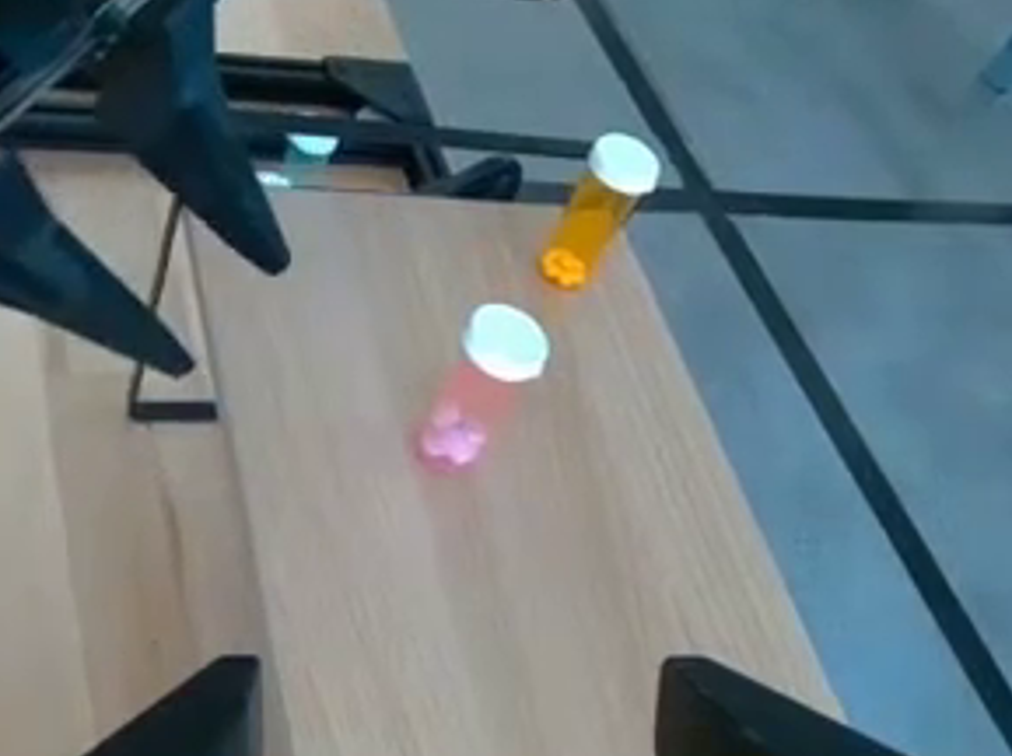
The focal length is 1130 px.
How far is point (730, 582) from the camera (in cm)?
40.7
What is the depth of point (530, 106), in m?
2.340
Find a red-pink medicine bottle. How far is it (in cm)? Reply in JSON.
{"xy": [506, 344], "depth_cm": 35.9}
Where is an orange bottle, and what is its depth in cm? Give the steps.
Location: (621, 162)
Edge pixels: (566, 289), (636, 140)
Size in pixels = √((636 − 566)² + (289 − 140)²) = 165 px
Real size ≈ 6.7 cm
Depth = focal length × real size / size in pixels = 1130 × 6.7 / 165 = 45.9 cm
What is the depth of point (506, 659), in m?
0.362
